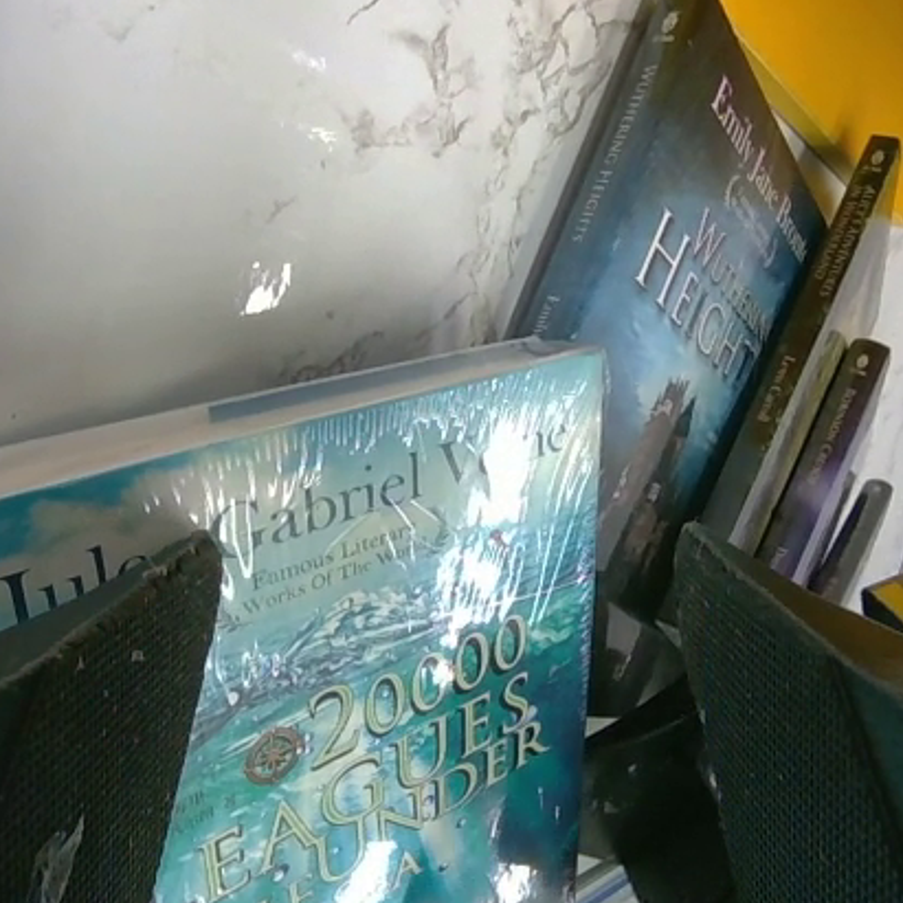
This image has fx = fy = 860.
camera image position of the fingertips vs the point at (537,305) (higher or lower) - Lower.
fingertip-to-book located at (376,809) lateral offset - 0.6 inches left.
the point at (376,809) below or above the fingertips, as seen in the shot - Below.
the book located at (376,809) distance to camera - 7.6 inches.
